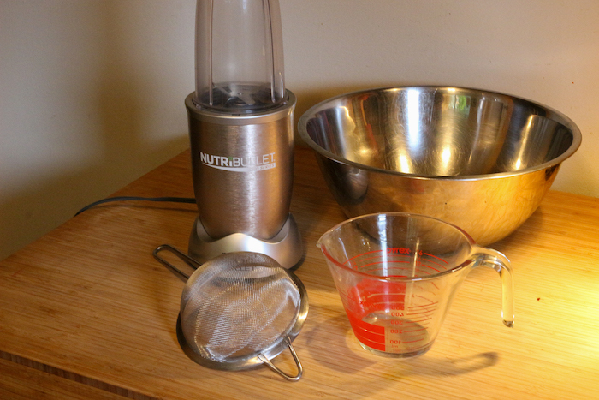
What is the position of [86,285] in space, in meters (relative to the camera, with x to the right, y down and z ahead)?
(-0.25, 0.10, 0.61)

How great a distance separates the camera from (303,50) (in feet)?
3.12

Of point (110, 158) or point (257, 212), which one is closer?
point (257, 212)

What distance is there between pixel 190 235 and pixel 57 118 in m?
0.74

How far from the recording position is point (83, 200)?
1308 mm

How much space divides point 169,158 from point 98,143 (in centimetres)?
19

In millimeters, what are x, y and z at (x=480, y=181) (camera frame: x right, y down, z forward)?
(193, -20, 562)

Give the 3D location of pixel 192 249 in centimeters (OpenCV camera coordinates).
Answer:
(-13, 6, 64)

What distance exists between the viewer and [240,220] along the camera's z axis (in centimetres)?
60

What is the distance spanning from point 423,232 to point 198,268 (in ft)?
0.79

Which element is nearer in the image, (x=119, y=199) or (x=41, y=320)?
(x=41, y=320)

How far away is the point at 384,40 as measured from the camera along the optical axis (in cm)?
89

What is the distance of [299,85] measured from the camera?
98 cm

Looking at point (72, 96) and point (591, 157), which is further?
point (72, 96)

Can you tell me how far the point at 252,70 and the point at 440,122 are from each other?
354 mm

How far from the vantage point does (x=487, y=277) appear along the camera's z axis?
2.07 ft

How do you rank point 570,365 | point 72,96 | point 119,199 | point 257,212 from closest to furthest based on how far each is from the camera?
point 570,365 < point 257,212 < point 119,199 < point 72,96

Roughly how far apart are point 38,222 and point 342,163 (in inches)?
40.1

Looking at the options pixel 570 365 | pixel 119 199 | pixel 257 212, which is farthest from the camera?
pixel 119 199

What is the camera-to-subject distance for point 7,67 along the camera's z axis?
1189 mm

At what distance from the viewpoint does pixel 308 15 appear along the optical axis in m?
0.92

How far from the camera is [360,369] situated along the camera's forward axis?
1.62 feet

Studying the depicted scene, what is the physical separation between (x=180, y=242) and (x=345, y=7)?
49 centimetres
